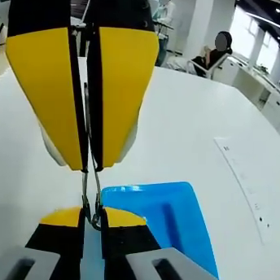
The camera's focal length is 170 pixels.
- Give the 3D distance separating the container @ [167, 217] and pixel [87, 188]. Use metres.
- around 0.123 m
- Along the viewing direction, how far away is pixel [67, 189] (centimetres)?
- around 21.5 cm
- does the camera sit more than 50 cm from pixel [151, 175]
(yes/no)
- no
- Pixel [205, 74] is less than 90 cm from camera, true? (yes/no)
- no
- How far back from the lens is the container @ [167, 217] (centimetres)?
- around 23.1 cm
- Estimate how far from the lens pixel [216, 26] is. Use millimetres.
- around 3143 mm
